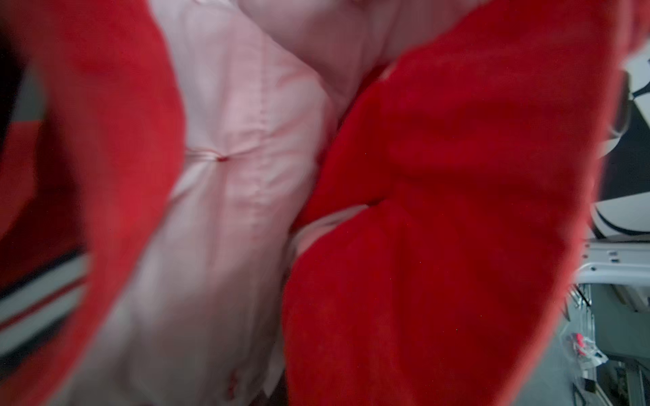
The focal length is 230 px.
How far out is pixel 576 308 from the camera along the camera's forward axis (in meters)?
0.68

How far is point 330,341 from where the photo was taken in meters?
0.07

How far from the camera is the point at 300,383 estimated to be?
0.202ft

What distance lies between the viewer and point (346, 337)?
0.09m

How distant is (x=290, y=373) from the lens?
0.06 meters

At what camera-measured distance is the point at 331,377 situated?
0.203 ft

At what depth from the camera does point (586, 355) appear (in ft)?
2.03

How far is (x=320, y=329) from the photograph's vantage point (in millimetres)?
89

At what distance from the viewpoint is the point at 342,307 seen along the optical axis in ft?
0.31
